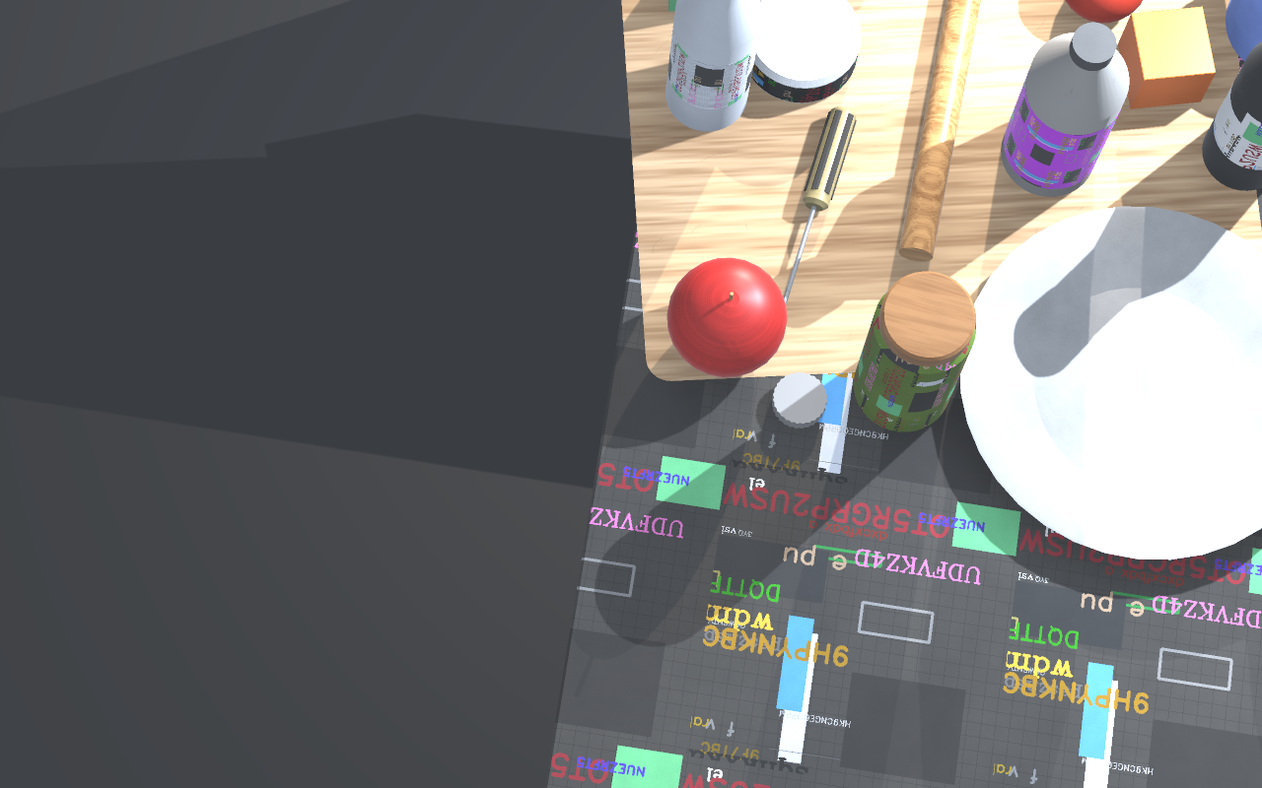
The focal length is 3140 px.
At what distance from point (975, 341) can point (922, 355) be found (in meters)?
0.155

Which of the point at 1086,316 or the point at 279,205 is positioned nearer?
the point at 1086,316

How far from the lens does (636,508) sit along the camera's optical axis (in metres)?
2.188

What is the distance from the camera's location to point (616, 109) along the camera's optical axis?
10.062 ft

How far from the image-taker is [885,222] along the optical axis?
226.3 centimetres

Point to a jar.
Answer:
[915, 352]

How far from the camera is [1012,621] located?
2.173m

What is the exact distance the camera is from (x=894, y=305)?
2.080 meters

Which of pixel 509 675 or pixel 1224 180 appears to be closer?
pixel 1224 180

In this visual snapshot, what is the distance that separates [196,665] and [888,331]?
1.025 metres

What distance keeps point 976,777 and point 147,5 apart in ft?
4.417

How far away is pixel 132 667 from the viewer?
2873 mm

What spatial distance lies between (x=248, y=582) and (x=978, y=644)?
3.101 feet

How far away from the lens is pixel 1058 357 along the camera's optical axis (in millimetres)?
2231

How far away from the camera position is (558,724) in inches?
84.16

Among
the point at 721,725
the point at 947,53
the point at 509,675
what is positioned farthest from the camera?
the point at 509,675

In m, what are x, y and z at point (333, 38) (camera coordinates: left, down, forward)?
(0.292, -0.349, 3.079)

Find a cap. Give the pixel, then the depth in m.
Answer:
(799,400), 2.206 m

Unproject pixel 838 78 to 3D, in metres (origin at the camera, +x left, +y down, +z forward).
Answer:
(-0.150, -0.228, 2.265)
